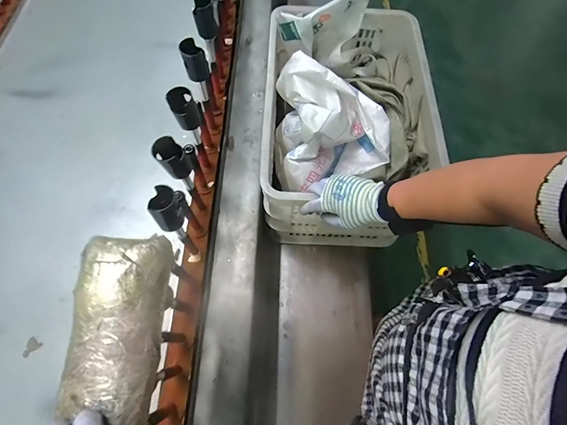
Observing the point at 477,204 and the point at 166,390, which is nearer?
the point at 477,204

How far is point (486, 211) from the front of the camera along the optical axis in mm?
362

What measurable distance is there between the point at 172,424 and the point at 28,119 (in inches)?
30.70

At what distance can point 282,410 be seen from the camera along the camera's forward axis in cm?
73.4

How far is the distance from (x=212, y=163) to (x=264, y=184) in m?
0.198

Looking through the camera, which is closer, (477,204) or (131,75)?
(477,204)

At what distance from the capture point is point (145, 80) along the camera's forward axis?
2.625ft

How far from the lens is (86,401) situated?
250 millimetres

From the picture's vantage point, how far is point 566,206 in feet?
0.836

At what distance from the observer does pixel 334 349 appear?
30.99 inches

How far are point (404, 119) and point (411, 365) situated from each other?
537 mm

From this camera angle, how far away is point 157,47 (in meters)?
0.864

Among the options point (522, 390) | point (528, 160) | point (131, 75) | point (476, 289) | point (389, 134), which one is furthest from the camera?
point (131, 75)

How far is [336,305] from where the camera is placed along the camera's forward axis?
2.670ft

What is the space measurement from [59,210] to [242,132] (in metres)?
0.452

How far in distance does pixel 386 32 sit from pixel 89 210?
90.5 centimetres

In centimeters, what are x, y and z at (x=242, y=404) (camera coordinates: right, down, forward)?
(-7.1, 33.8, 56.5)

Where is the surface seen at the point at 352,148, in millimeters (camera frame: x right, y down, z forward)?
(161, -149, 742)

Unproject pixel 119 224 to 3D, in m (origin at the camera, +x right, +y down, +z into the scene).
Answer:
(-0.358, 0.027, 0.688)

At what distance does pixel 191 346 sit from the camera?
0.580 metres

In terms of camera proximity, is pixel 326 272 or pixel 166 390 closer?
pixel 166 390

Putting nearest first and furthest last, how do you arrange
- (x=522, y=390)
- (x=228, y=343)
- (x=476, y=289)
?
(x=522, y=390)
(x=476, y=289)
(x=228, y=343)

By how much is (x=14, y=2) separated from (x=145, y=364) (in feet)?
4.451
